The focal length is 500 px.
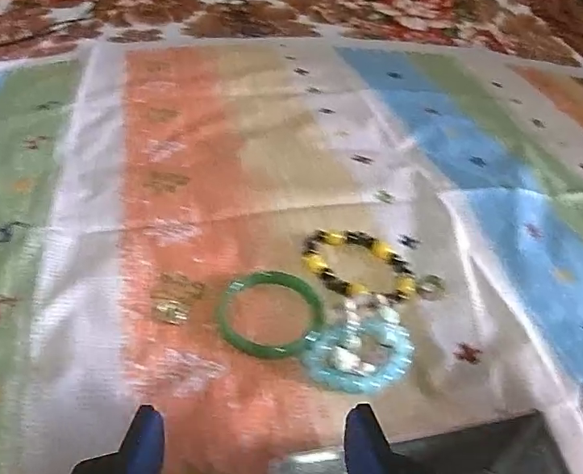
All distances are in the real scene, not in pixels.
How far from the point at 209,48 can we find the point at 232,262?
0.44 metres

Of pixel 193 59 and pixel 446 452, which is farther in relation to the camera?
pixel 193 59

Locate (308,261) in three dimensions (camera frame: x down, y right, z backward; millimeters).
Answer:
(18, 13, -374)

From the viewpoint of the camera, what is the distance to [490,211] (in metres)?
0.45

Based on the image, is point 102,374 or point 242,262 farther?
point 242,262

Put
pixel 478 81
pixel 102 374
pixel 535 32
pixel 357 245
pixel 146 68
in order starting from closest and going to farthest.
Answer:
pixel 102 374 < pixel 357 245 < pixel 146 68 < pixel 478 81 < pixel 535 32

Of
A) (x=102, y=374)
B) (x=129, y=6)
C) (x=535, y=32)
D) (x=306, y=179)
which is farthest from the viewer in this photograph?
(x=535, y=32)

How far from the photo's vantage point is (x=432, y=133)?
55.7cm

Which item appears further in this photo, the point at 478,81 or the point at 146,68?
the point at 478,81

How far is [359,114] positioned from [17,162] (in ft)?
1.26

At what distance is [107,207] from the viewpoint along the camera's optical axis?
40.8 cm

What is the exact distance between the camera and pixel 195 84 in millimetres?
596

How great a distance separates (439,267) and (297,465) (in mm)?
239

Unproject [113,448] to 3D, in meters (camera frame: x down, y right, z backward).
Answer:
(0.116, -0.098, -0.243)

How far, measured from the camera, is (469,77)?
2.402 ft

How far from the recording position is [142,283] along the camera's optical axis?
34.5 cm

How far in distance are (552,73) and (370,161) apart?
613mm

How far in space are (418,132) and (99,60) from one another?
448mm

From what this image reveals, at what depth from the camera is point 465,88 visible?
0.69m

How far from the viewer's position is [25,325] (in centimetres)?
30.2

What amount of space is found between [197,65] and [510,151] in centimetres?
41.8

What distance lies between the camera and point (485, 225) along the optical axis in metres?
0.43

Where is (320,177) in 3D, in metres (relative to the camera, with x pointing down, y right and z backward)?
(-0.056, 0.027, -0.460)
